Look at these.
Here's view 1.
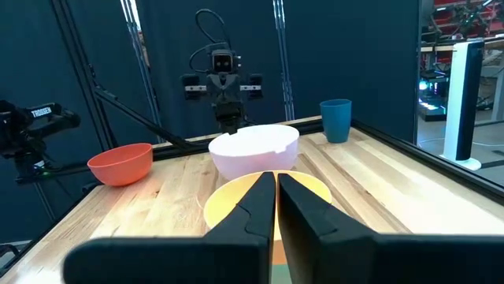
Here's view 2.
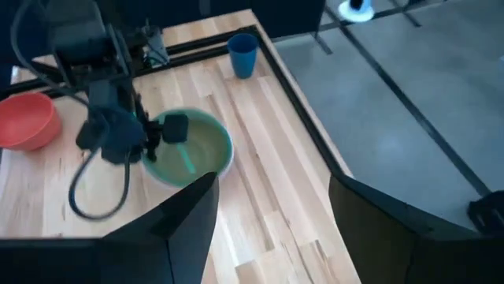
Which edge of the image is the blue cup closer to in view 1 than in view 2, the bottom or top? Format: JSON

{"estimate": "bottom"}

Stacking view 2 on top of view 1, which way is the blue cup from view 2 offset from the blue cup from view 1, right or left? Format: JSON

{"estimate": "left"}

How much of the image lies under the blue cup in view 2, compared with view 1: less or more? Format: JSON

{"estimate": "more"}

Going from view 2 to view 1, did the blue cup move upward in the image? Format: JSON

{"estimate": "no"}

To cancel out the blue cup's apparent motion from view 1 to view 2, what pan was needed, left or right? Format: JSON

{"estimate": "left"}

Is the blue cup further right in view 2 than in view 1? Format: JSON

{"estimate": "no"}

